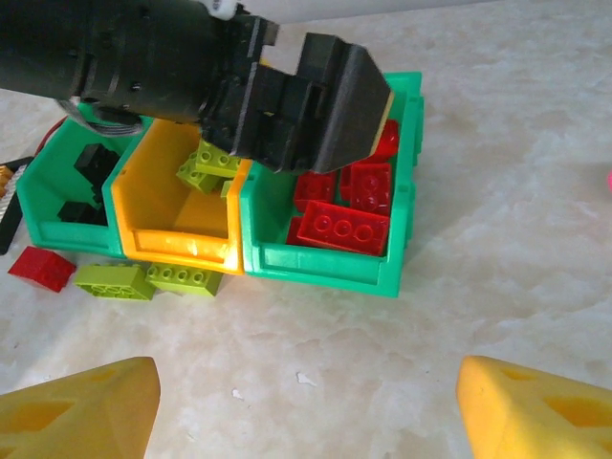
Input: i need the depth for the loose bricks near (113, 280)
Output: Roughly 12.9 in
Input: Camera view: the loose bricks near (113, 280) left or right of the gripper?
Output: Left
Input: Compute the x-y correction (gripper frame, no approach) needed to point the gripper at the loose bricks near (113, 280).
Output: Left by 6.6 in and down by 4.2 in
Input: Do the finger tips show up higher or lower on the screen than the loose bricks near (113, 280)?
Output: Lower
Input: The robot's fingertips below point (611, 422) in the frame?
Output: No
